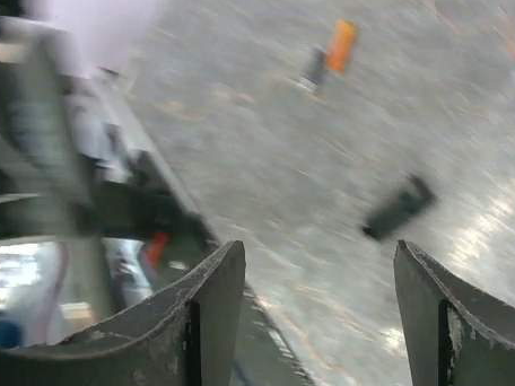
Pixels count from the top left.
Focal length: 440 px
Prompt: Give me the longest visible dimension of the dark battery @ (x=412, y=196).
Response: It measures roughly 0.060 meters.

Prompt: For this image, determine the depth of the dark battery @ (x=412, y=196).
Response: Roughly 0.335 meters.

